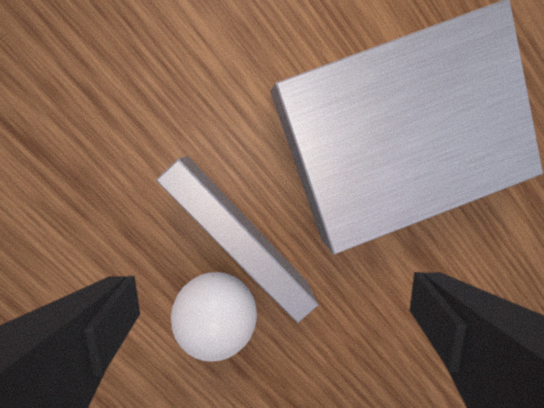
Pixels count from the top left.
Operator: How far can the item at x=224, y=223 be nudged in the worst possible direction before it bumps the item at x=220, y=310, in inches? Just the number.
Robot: 0.3
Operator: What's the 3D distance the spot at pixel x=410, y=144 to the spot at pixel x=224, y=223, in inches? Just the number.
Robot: 3.8
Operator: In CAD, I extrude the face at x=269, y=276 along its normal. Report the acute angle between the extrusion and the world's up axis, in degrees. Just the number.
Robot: 0
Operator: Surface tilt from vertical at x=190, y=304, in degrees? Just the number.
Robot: 39
